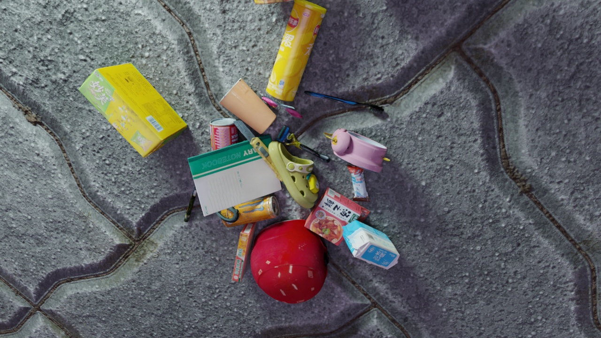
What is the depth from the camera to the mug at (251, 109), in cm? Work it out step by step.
Edge pixels: (229, 90), (269, 126)
Real span parallel to the image plane ≈ 12.8 cm
Span in pixels = √((269 − 229)² + (126 − 90)²) = 54 px
Focal length ≈ 430 px
Depth = focal length × real span ÷ span in pixels = 430 × 12.8 ÷ 54 = 101.9 cm
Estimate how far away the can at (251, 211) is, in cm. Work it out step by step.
Edge pixels: (222, 221), (278, 204)
Real span parallel to the image plane ≈ 15.4 cm
Span in pixels = √((278 − 222)² + (221 − 204)²) = 59 px
Depth = focal length × real span ÷ span in pixels = 430 × 15.4 ÷ 59 = 112.2 cm
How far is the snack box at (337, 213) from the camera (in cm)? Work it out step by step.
Edge pixels: (321, 196), (363, 220)
Real span parallel to the image plane ≈ 12.2 cm
Span in pixels = √((363 − 321)² + (220 − 196)²) = 48 px
Depth = focal length × real span ÷ span in pixels = 430 × 12.2 ÷ 48 = 109.3 cm
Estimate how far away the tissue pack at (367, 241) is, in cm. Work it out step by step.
Edge pixels: (342, 232), (398, 258)
Real span parallel to the image plane ≈ 15.1 cm
Span in pixels = √((398 − 342)² + (258 − 232)²) = 62 px
Depth = focal length × real span ÷ span in pixels = 430 × 15.1 ÷ 62 = 104.7 cm
